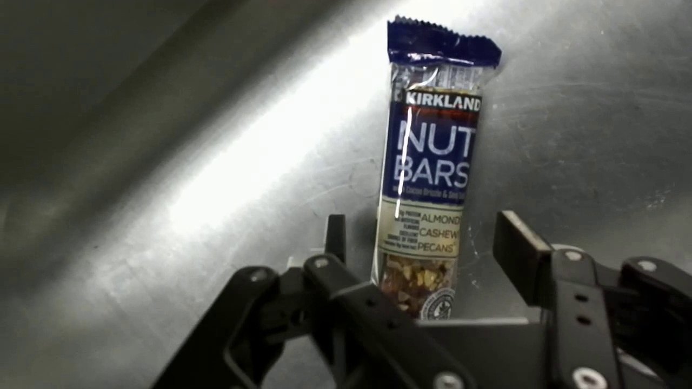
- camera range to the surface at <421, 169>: 0.16 meters
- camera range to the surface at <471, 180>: 0.18 meters
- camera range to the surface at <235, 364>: 0.08 meters
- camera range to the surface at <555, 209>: 0.17 meters
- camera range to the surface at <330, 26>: 0.18 meters
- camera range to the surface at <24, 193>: 0.17 meters
